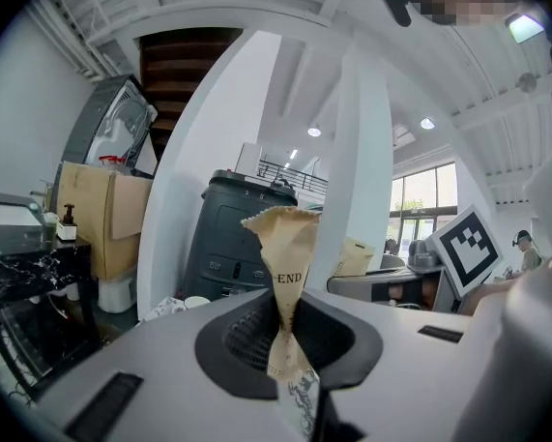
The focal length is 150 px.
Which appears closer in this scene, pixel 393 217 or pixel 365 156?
pixel 365 156

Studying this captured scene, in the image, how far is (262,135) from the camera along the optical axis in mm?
5590

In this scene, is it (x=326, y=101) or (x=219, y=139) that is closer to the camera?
(x=219, y=139)

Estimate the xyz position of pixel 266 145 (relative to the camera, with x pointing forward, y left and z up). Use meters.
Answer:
(5.850, 0.437, 3.253)

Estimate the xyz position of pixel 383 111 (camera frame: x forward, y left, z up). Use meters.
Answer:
(0.529, -0.546, 0.560)

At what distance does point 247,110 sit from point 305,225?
210.0 centimetres

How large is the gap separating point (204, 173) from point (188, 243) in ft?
1.691

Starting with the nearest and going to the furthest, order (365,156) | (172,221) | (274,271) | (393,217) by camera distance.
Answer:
(274,271)
(365,156)
(172,221)
(393,217)

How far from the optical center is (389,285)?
0.384 ft

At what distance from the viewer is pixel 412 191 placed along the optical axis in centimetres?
471.5

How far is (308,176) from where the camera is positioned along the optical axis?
6374mm

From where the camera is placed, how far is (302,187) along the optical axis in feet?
20.955

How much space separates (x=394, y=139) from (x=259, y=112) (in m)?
5.468

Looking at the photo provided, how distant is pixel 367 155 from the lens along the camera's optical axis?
19.64 inches

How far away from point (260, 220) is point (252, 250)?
2.222 feet

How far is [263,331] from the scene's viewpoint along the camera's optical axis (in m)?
0.082

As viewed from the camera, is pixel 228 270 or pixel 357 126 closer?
pixel 357 126

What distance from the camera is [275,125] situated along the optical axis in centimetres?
533.5

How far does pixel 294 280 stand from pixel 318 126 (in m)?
6.645

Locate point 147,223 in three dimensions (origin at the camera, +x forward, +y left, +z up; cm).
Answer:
(58.4, 62.3, -1.9)

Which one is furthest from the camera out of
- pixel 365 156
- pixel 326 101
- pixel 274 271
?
pixel 326 101

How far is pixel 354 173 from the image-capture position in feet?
1.623

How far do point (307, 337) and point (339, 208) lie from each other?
0.554 metres
